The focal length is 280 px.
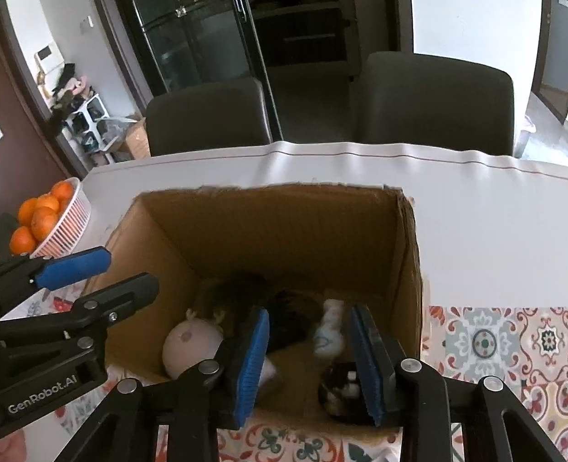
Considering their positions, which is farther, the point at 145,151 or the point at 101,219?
the point at 145,151

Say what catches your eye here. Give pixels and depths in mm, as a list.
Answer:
- small white-and-blue figurine (328, 335): 226 mm
- dark fuzzy mass (280, 314): 259 mm

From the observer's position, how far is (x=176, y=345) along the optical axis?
0.795 ft

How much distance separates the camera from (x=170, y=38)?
47.34 inches

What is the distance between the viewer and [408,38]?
2.839ft

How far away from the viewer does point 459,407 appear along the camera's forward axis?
5.5cm

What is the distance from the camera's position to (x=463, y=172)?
0.37 metres

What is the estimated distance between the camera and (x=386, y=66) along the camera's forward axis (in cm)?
51.0

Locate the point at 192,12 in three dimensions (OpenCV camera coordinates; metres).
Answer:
(-0.498, -1.121, 1.067)

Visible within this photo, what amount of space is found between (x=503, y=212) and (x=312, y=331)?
31.0 cm

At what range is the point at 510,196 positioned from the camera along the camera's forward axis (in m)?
0.32

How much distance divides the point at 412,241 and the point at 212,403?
12.8 centimetres

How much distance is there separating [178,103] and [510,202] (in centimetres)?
69.5

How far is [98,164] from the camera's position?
1617 mm

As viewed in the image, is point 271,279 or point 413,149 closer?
point 271,279

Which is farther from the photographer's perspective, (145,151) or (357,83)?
(145,151)

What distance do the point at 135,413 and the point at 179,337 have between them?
0.690ft

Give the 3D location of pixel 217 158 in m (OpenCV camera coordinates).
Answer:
(-0.133, -0.145, 0.537)
